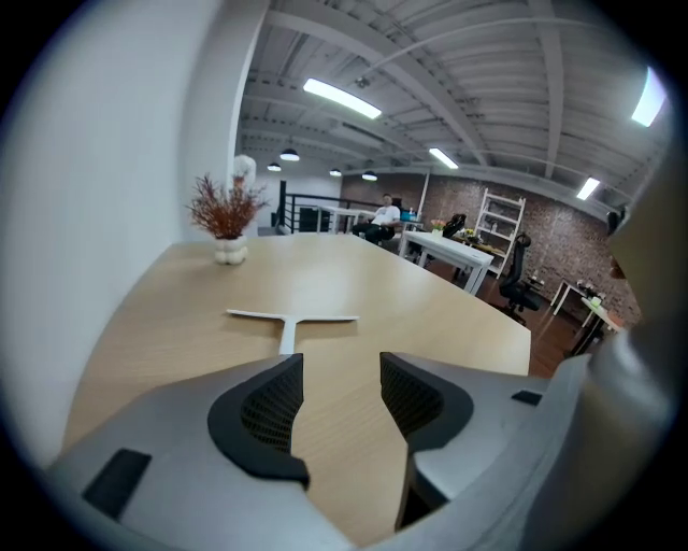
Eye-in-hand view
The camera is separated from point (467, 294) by 500 mm.
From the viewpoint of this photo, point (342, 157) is 5508 mm away.
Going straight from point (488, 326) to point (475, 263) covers 935 mm.
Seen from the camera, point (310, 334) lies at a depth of 277 mm.
